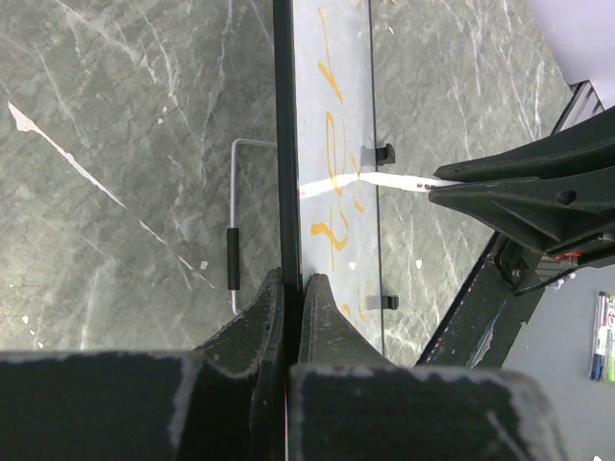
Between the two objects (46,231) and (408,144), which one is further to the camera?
(408,144)

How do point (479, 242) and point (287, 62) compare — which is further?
point (479, 242)

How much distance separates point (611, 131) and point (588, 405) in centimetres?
63.0

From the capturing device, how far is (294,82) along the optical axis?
0.432ft

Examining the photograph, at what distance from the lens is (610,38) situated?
600 mm

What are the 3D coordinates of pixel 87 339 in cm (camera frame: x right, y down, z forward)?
(-16.0, 8.0, 30.5)

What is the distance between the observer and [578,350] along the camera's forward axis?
2.059 feet

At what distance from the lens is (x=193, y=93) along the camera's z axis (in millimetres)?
349

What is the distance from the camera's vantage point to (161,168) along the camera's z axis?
1.096 ft

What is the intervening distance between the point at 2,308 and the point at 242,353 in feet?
0.93

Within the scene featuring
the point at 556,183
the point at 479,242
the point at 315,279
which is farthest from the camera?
the point at 479,242

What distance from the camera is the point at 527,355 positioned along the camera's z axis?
1.836 feet

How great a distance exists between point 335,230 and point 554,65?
2.074 ft

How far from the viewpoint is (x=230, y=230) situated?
359mm

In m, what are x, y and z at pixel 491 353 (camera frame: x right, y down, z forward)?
(0.236, 0.158, 0.520)

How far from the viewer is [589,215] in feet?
0.71

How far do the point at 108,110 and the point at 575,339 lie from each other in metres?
0.69
